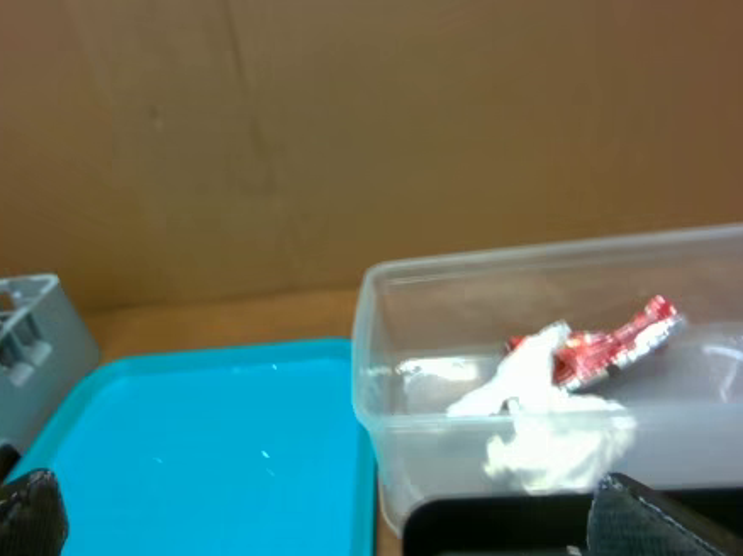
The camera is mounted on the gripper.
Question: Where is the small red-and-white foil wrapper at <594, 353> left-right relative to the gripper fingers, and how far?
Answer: right by 8.2 inches

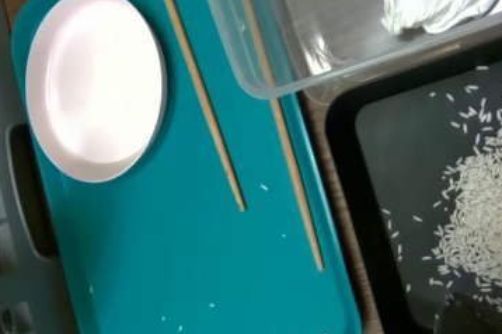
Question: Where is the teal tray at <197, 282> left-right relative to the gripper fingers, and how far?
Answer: left by 0.8 inches

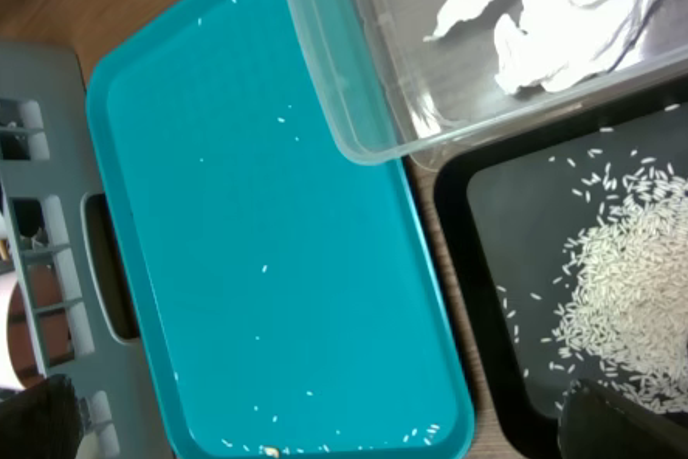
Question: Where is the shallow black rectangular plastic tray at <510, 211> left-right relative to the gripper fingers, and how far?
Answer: right by 4.8 inches

